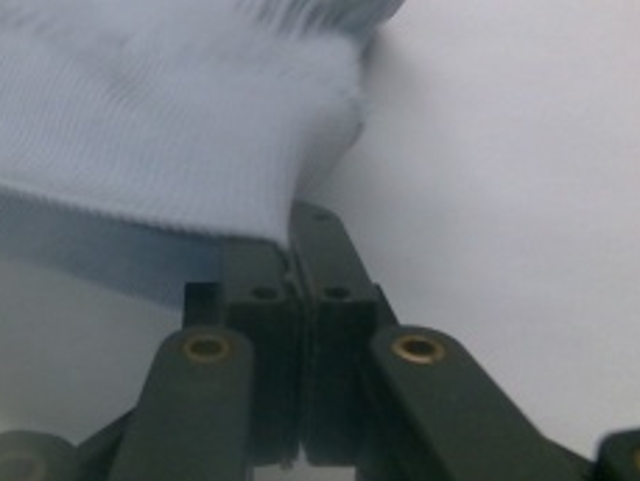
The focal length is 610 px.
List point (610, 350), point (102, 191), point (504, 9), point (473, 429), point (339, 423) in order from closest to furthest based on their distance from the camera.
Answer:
point (473, 429)
point (339, 423)
point (102, 191)
point (610, 350)
point (504, 9)

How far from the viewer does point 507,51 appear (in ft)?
0.707

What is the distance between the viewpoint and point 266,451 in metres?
0.082

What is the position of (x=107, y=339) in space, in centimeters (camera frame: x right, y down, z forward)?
(-5.1, 2.4, 14.1)

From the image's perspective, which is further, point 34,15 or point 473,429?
point 34,15

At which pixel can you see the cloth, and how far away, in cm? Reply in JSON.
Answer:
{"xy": [90, 88], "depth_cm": 12.9}

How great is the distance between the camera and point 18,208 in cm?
15.7

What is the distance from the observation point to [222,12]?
158 mm

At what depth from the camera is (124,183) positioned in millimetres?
107

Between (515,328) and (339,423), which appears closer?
(339,423)

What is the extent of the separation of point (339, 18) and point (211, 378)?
0.135 meters

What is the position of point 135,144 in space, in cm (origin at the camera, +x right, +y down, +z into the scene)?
(-3.6, -1.9, 11.5)

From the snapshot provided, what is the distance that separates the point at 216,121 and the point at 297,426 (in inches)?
2.51

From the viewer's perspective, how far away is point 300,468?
0.129m

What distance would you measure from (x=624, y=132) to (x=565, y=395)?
0.091 m

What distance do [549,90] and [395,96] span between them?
0.159ft

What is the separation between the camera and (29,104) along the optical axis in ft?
0.405

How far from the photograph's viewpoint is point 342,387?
3.26 inches
